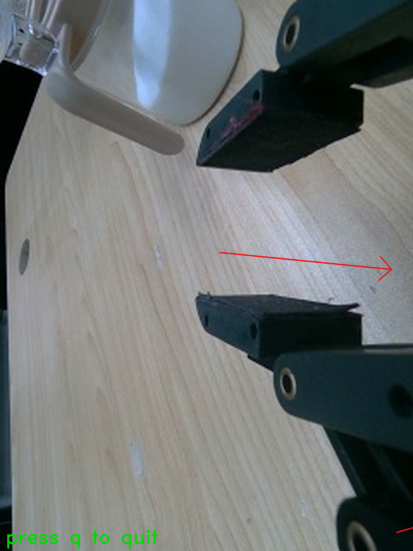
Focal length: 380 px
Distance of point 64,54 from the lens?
~0.155 m.
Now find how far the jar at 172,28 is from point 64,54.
~0.057 m.
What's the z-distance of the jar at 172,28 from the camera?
~0.179 m.
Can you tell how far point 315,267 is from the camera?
~0.150 m.
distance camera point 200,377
~0.196 m.
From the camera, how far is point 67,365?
~0.334 m.
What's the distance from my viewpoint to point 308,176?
~0.158 m.
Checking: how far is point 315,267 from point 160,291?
~0.112 m.
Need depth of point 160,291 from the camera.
~0.234 m.
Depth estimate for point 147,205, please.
~0.261 m.
